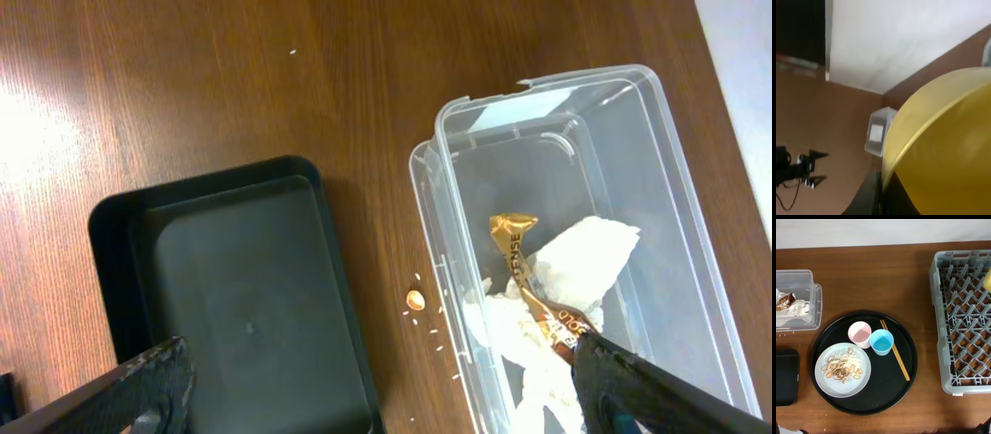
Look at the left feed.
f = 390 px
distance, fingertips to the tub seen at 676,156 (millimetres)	324
